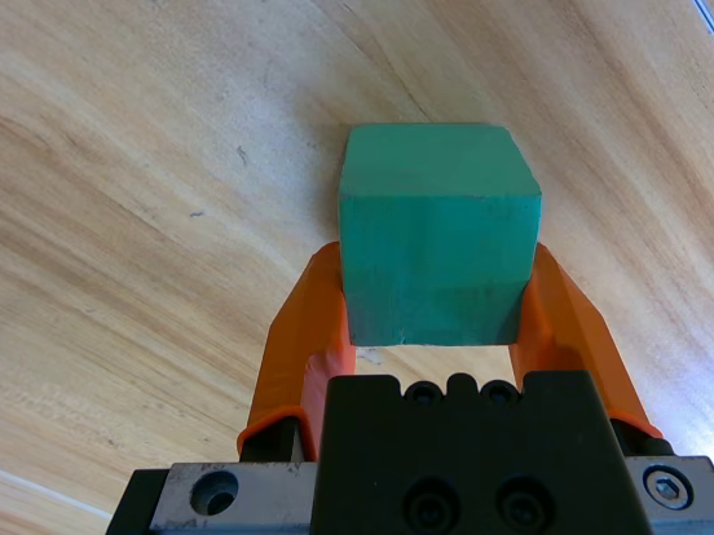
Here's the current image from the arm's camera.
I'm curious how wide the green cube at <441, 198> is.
Approximately 3.9 cm.
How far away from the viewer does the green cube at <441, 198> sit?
Approximately 9.8 cm.
